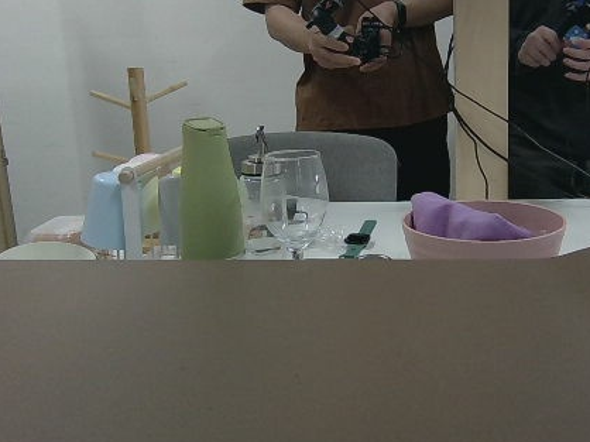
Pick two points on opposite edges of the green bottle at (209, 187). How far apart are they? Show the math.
Real size ≈ 5.9 cm
Opposite edges: (181, 189), (237, 187)
Size in the image = √((237 - 181)² + (189 - 187)²) = 56 px
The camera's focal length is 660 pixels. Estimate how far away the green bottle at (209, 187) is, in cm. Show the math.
Depth = focal length · real size / size in the image = 660 · 5.9 / 56 = 69.5 cm
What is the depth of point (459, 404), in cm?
37.9
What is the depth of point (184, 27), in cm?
249.5
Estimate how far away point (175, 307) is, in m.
0.539
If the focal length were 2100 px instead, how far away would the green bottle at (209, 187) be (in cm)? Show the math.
Depth = focal length · real size / size in the image = 2100 · 5.9 / 56 = 221.2 cm
